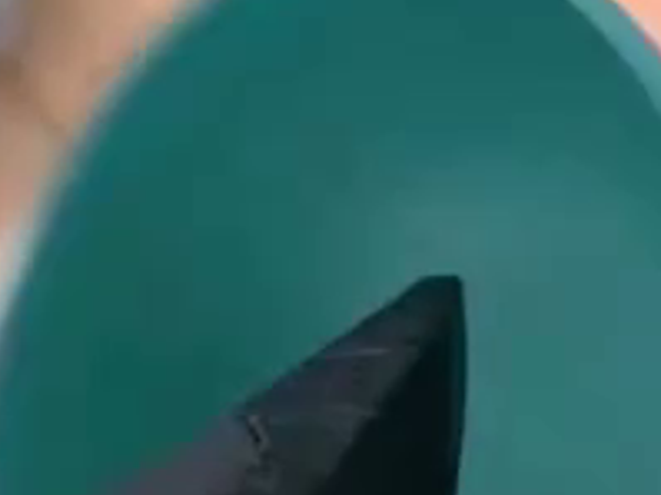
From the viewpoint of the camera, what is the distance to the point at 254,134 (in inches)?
6.62

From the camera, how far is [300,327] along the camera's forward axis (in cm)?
17.4

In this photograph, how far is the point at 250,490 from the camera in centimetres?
6.8

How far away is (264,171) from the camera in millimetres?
170

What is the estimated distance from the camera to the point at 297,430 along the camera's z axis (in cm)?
7.5

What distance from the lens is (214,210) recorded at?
17.2 cm

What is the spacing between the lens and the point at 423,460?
0.290 feet

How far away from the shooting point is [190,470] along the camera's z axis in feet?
0.23
